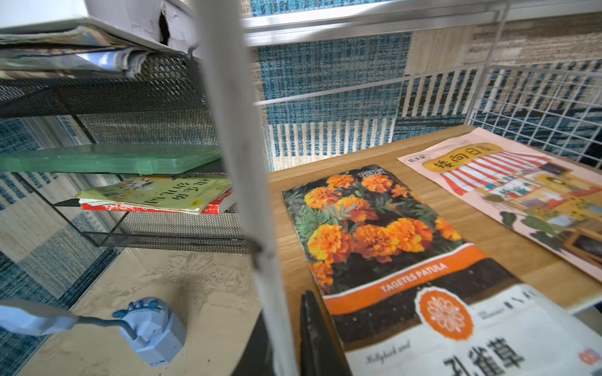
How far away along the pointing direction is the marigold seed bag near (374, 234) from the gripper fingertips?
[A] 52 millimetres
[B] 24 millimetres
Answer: A
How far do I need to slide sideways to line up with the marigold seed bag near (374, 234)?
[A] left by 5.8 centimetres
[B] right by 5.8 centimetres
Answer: B
